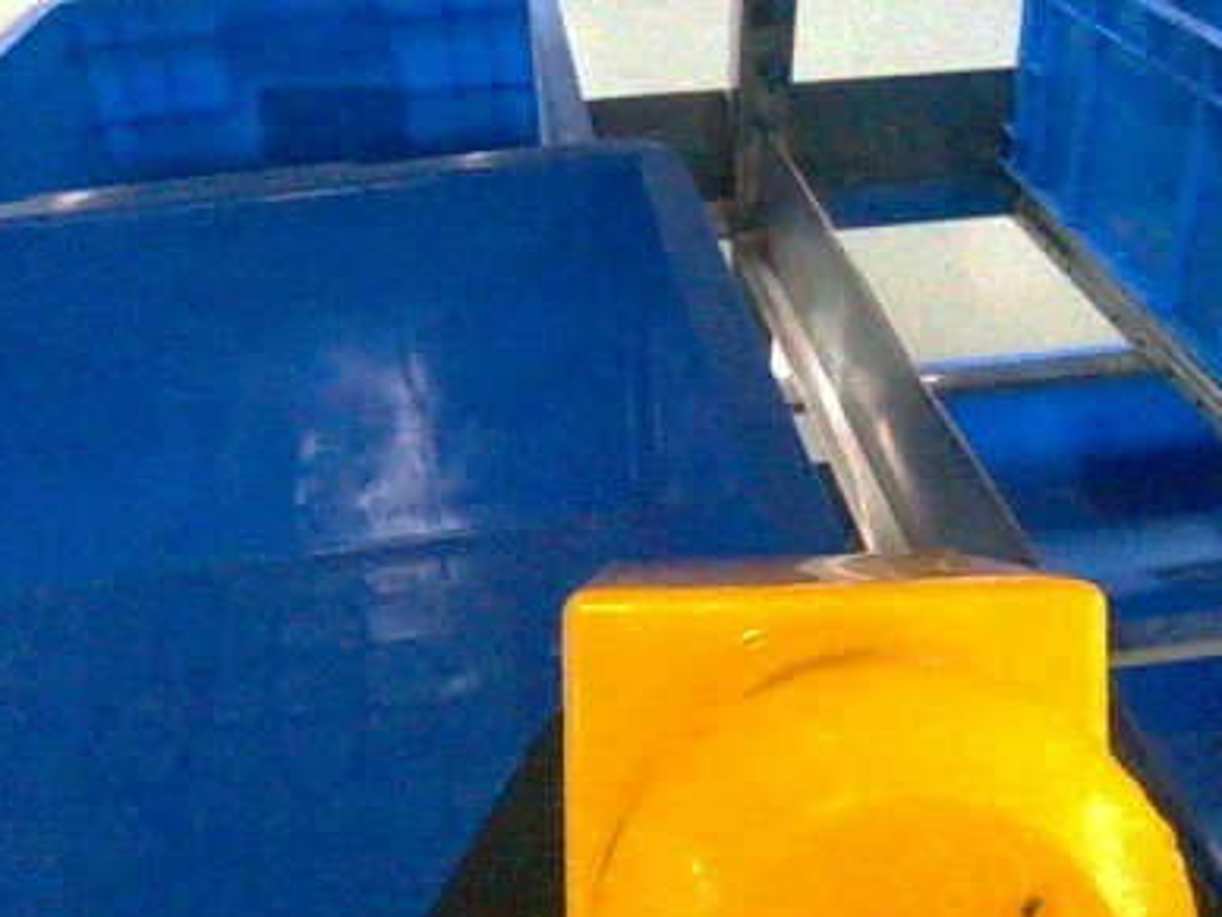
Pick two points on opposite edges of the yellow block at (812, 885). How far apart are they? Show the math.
Real size ≈ 3.2 cm
Edge pixels: (565, 885), (1192, 885)
Size in pixels = 1192 - 565 = 627 px
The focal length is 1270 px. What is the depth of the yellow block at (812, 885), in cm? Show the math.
Depth = focal length · real size / size in pixels = 1270 · 3.2 / 627 = 6.5 cm
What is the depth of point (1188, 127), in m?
0.678
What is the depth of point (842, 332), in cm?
77.4
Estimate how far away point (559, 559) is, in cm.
53.7
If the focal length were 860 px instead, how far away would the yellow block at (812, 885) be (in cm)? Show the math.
Depth = focal length · real size / size in pixels = 860 · 3.2 / 627 = 4.4 cm
